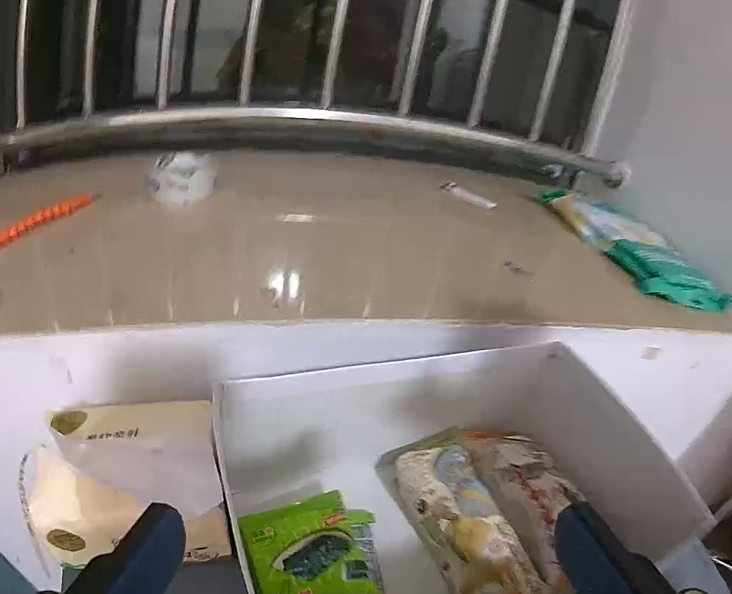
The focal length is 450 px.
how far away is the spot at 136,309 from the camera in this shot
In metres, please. About 0.317 m.
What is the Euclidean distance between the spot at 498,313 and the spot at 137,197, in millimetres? About 457 mm.
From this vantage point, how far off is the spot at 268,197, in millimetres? About 556 mm.
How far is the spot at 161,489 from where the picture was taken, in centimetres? About 22.1 cm.
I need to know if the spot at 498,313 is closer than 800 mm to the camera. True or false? True.
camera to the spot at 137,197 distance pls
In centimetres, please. About 52.0 cm.
